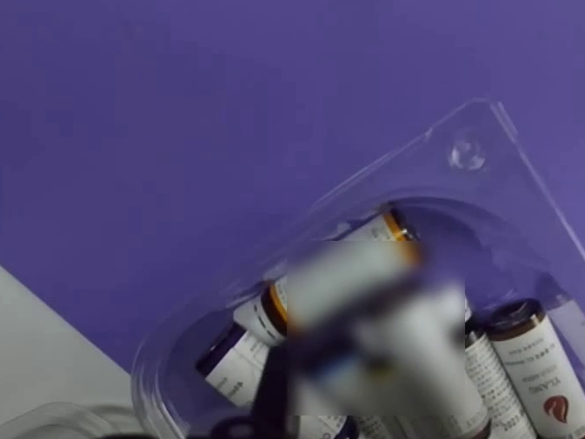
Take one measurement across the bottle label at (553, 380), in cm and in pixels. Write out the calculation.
Actual span ≈ 2.4 cm
Opposite edges: (520, 397), (574, 371)
Span in the image = √((574 − 520)² + (397 − 371)²) = 60 px
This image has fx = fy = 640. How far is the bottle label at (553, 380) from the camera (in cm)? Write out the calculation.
Distance from the camera = focal length × actual span ÷ span in the image = 640 × 2.4 ÷ 60 = 25.6 cm
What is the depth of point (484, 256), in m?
0.26
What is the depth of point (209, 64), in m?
0.25
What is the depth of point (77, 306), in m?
0.27
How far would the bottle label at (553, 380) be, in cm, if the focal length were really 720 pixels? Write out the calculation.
Distance from the camera = focal length × actual span ÷ span in the image = 720 × 2.4 ÷ 60 = 28.8 cm
